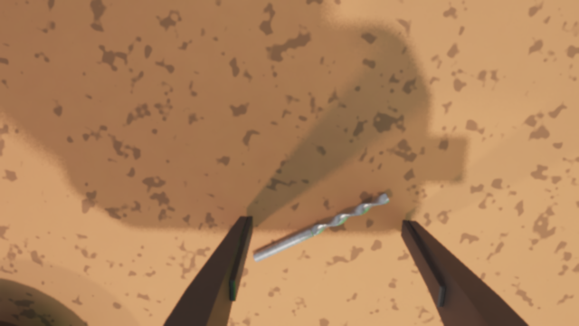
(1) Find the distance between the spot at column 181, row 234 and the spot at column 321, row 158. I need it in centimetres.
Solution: 5.4 cm
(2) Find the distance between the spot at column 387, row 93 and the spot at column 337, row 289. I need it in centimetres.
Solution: 7.0 cm
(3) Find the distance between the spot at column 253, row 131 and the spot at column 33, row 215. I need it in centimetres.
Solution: 8.1 cm
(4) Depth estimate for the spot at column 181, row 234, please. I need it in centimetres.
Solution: 13.6 cm
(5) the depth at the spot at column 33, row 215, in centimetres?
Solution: 13.5 cm
